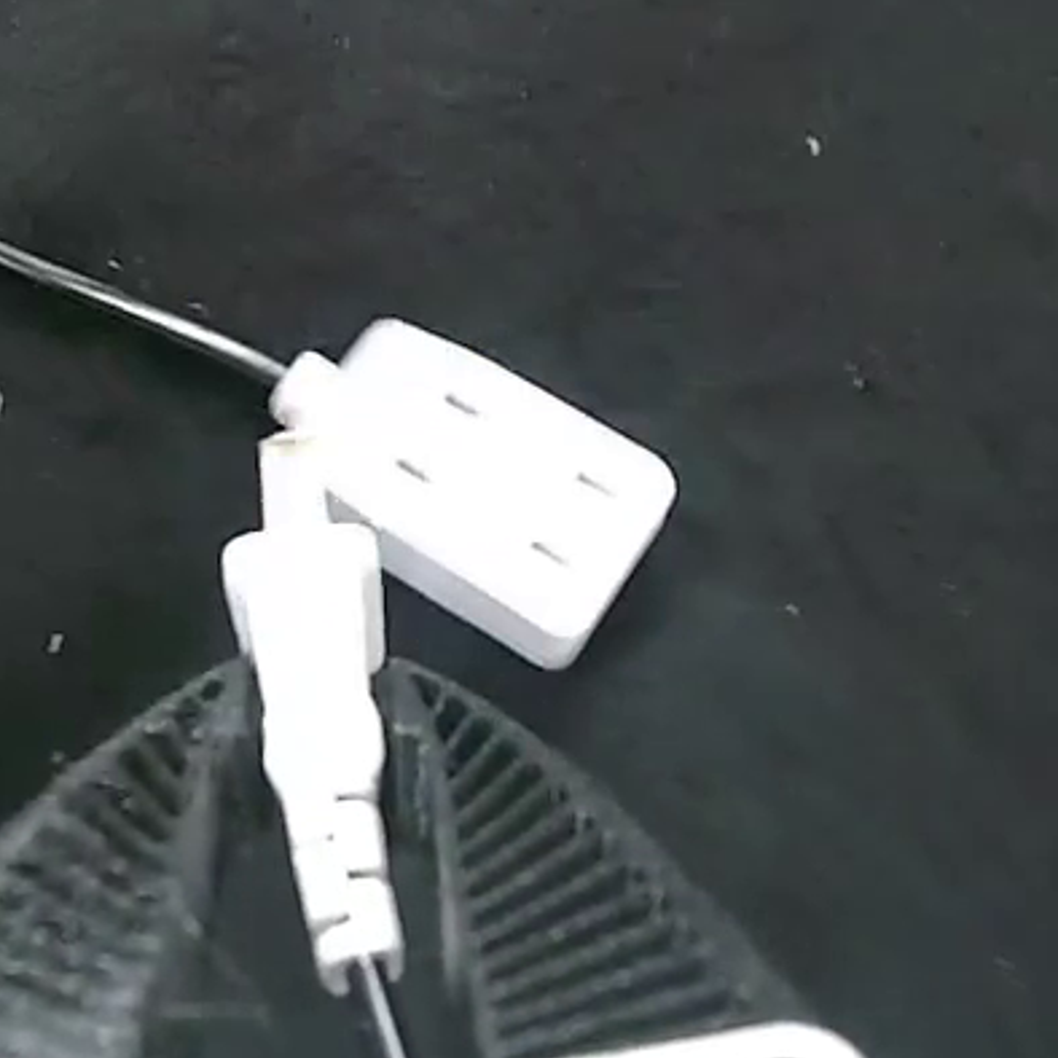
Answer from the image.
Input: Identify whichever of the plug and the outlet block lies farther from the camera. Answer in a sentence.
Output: Comparing the plug with the outlet block, the object at greater depth is the outlet block.
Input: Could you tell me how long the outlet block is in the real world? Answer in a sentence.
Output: End to end, the outlet block spans about 5.7 centimeters.
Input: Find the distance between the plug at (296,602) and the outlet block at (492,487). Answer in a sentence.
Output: The Euclidean distance from the plug to the outlet block measures 4.4 centimeters.
